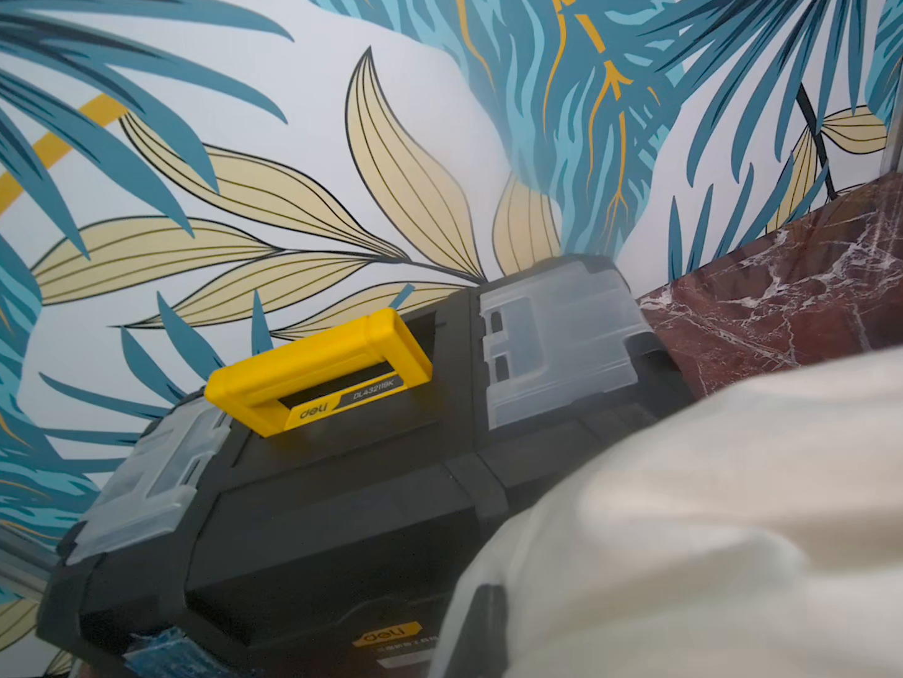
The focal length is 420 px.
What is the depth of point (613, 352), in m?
0.226
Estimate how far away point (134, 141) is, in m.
0.342
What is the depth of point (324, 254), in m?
0.429
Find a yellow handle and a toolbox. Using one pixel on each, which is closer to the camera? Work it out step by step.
Yellow handle: at (251, 388), depth: about 24.6 cm
Toolbox: at (263, 561), depth: about 22.2 cm
Comparison: 22.2 < 24.6
Closer: toolbox
